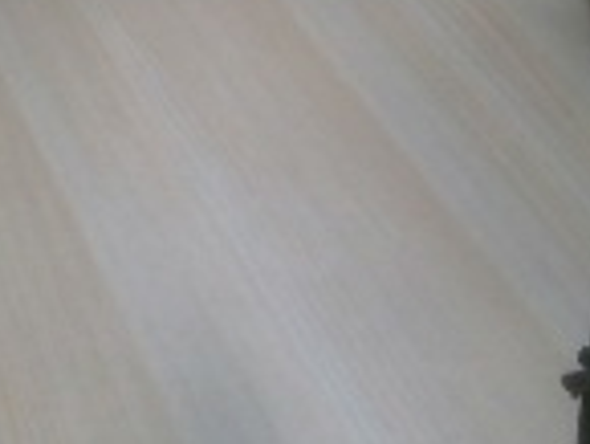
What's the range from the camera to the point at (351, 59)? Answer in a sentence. Looking through the camera, the point at (351, 59) is about 24.3 cm away.
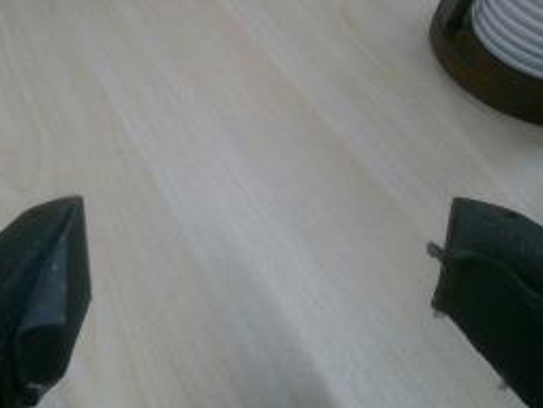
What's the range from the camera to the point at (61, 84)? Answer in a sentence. Looking through the camera, the point at (61, 84) is about 21.0 cm away.
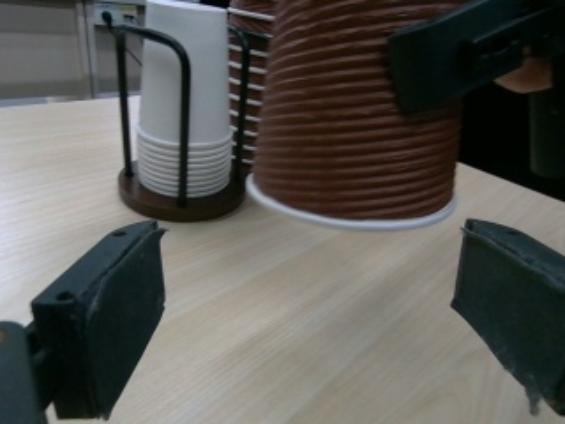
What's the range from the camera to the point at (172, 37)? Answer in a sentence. Looking through the camera, the point at (172, 37) is about 23.3 cm away.
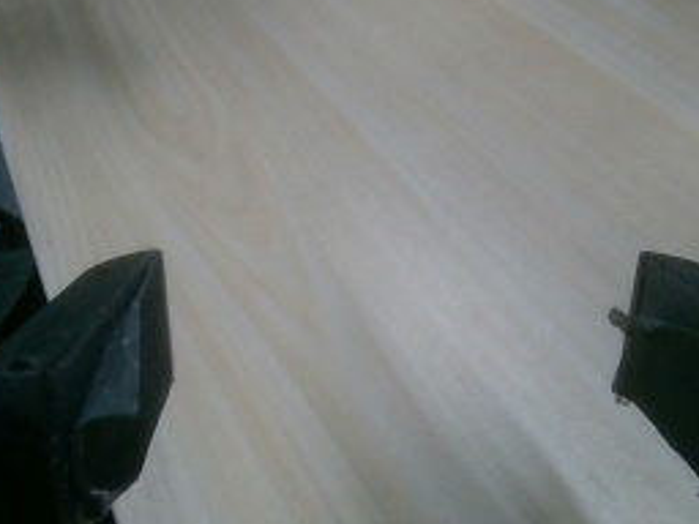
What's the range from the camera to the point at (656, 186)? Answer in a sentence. Looking through the camera, the point at (656, 186) is about 16.9 cm away.
